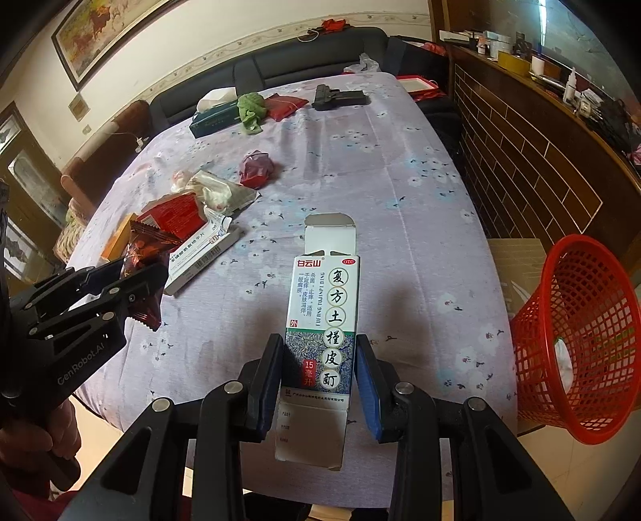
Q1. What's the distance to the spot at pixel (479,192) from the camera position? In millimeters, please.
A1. 771 mm

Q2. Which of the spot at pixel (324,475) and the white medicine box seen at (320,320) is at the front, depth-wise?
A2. the white medicine box seen at (320,320)

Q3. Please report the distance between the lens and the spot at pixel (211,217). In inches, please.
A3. 10.9 in

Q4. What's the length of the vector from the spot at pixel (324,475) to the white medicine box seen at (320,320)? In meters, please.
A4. 0.134 m

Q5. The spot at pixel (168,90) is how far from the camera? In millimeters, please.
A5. 1208 mm

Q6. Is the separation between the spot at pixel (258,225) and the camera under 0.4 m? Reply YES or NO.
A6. YES

